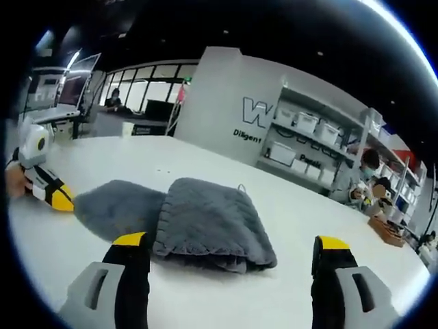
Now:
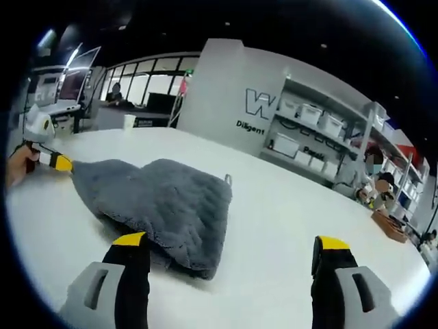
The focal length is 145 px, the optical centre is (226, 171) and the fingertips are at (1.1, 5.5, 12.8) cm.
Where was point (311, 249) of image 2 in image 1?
[310, 251]
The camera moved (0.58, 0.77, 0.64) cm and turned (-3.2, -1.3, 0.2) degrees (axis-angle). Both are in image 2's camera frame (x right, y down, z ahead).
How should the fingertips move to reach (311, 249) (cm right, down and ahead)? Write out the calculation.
In image 1: (310, 251)
Lens distortion: too large to triangulate
Depth by eye ≈ 22.9 cm
Right of the camera ≈ 17.3 cm
Down from the camera ≈ 16.2 cm
From the fingertips = (right, down, depth) − fingertips = (17.3, 16.2, 22.9) − (1.1, 5.5, 12.8) = (16.2, 10.7, 10.1) cm
Between the fingers? no
